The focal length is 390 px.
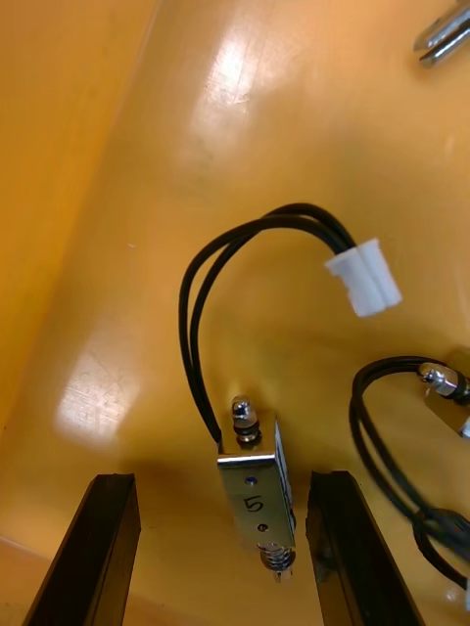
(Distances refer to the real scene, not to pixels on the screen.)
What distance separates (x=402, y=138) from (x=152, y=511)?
115 mm

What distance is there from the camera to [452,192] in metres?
0.08

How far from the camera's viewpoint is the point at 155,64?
0.237 ft

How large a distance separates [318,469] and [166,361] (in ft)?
0.16

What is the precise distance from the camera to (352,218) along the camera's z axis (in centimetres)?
7.9

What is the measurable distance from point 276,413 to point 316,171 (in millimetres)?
58

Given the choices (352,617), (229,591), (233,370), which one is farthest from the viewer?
(229,591)

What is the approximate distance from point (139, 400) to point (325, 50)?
8.7cm

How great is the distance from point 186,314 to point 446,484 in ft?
0.27

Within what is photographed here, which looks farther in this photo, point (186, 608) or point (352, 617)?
point (186, 608)

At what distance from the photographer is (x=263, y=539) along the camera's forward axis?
0.301 feet

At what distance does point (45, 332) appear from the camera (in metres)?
0.09

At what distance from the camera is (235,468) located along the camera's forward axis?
0.08 m

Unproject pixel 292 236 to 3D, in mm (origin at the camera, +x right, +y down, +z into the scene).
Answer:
(14, -14, 81)

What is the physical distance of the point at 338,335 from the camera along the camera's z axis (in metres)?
0.09

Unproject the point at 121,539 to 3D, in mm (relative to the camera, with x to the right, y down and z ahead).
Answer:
(-23, 52, 84)

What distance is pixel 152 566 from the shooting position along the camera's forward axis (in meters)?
0.12

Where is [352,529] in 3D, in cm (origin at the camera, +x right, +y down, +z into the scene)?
(2.7, 4.8, 8.0)

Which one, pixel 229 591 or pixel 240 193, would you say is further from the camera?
pixel 229 591

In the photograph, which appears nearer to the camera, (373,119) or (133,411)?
(373,119)

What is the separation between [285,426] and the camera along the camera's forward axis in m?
0.10

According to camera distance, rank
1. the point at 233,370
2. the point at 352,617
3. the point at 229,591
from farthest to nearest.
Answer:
the point at 229,591
the point at 233,370
the point at 352,617

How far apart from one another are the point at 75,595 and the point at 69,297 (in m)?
0.06
